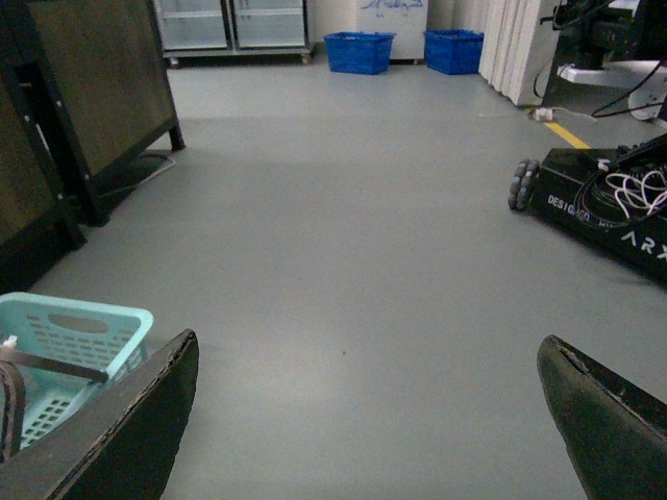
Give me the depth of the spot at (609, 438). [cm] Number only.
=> 7.7
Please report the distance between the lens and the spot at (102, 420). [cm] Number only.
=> 6.8
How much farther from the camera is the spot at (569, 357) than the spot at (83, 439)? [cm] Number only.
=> 2.3
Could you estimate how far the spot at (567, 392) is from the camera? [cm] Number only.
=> 8.7
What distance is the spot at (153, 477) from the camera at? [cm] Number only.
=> 8.0
